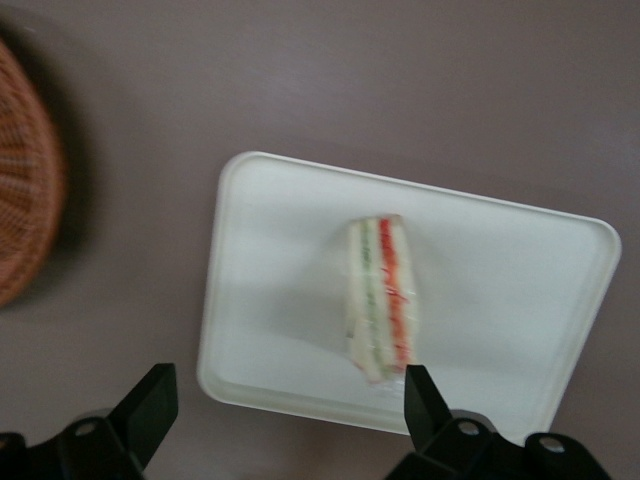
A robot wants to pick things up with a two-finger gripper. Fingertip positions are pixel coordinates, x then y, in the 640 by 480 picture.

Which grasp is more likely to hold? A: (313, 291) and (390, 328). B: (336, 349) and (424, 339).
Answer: B

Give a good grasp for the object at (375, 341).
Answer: [[347, 338], [417, 330]]

